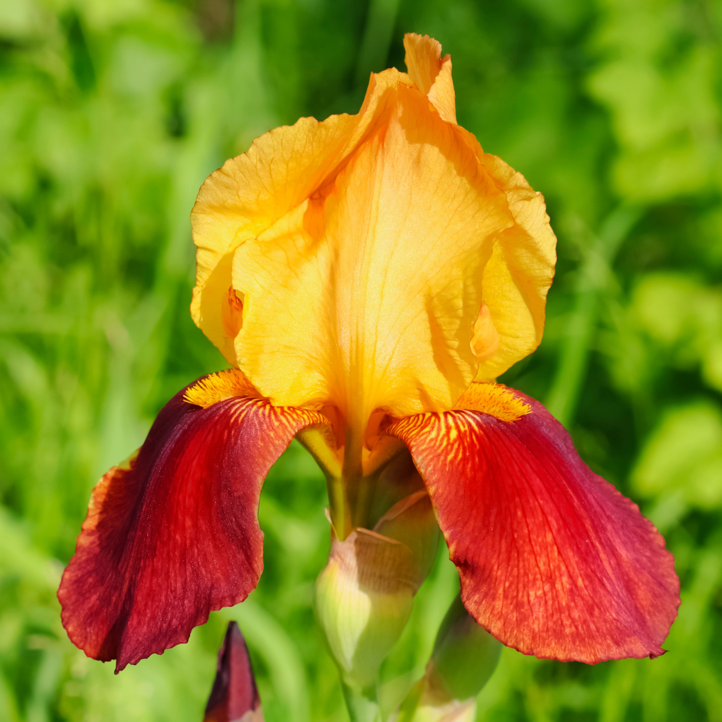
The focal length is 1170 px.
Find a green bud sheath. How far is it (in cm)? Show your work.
Pixel: (376, 587)
Endpoints: (343, 680), (414, 493)
Apparent size = √((414 − 343)² + (680 − 493)²) = 200 px
Physical size ≈ 4.2 cm
Depth = focal length × physical size / apparent size = 1170 × 4.2 / 200 = 24.6 cm
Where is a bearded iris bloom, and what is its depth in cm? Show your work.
Pixel: (370, 390)
Endpoints: (405, 39), (496, 637)
Apparent size = √((496 − 405)² + (637 − 39)²) = 605 px
Physical size ≈ 12.0 cm
Depth = focal length × physical size / apparent size = 1170 × 12.0 / 605 = 23.2 cm
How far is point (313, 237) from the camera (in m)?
0.24
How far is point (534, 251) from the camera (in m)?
0.24
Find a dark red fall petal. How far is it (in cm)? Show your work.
Pixel: (174, 528)
Endpoints: (88, 656), (263, 400)
Apparent size = √((263 − 88)² + (656 − 400)²) = 310 px
Physical size ≈ 5.9 cm
Depth = focal length × physical size / apparent size = 1170 × 5.9 / 310 = 22.3 cm
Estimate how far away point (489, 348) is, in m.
0.25
